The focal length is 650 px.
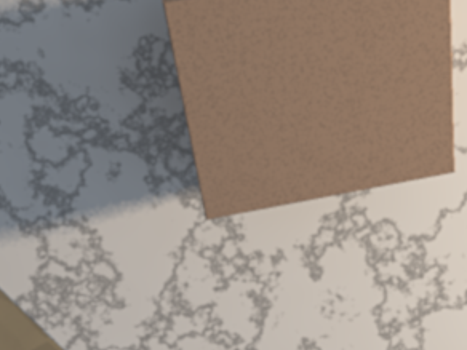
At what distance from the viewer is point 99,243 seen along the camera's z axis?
1.382 feet

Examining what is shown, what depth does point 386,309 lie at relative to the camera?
0.460 meters

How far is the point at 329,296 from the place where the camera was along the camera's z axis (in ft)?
1.482

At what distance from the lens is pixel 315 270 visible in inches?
17.48

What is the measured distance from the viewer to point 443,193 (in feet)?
1.429

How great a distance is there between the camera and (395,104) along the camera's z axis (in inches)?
12.97

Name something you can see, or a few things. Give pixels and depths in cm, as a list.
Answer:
- box (315,80): 32.2 cm
